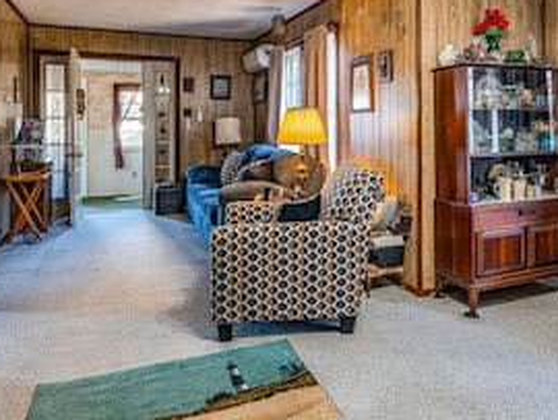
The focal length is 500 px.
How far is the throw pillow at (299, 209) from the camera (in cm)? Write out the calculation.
Endpoints: (278, 216), (320, 207)
Actual span ≈ 26.4 cm
Span in the image = √((320 − 278)² + (216 − 207)²) = 43 px
Distance = focal length × actual span ÷ span in the image = 500 × 26.4 ÷ 43 = 307.0 cm
